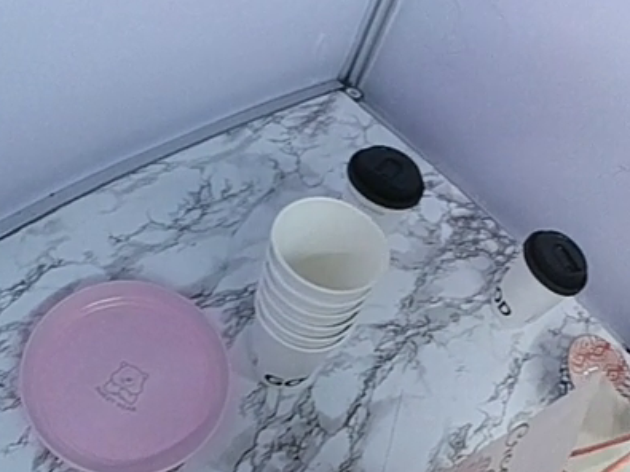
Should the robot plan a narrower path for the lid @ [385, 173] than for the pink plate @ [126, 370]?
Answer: yes
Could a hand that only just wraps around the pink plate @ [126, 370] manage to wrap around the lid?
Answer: yes
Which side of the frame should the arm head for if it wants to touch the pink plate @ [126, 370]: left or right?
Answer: left
